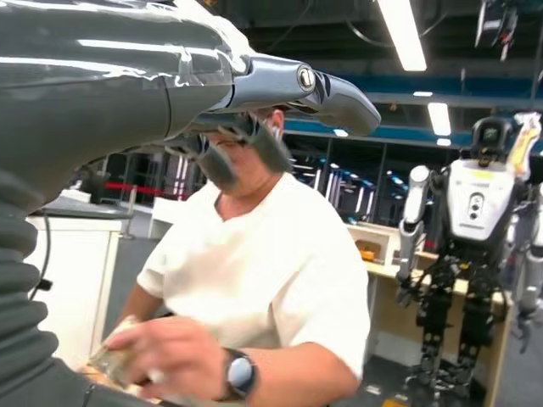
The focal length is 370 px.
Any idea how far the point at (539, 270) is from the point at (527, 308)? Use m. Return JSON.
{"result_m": 0.18}
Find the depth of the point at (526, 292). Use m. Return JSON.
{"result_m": 1.60}
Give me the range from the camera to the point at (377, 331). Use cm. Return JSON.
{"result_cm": 282}
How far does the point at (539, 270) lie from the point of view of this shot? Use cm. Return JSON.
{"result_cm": 157}
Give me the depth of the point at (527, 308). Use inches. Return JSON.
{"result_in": 64}
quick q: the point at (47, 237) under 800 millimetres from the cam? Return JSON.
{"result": true}
